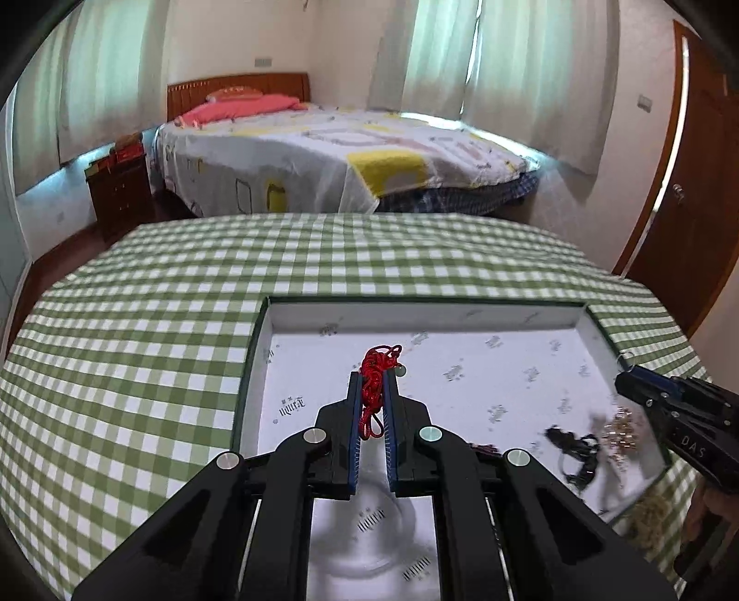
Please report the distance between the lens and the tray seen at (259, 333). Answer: 187 mm
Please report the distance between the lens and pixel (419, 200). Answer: 606 mm
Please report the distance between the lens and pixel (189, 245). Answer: 311 mm
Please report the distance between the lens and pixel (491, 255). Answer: 351 mm
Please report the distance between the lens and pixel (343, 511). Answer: 131 mm
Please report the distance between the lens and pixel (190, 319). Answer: 224 mm
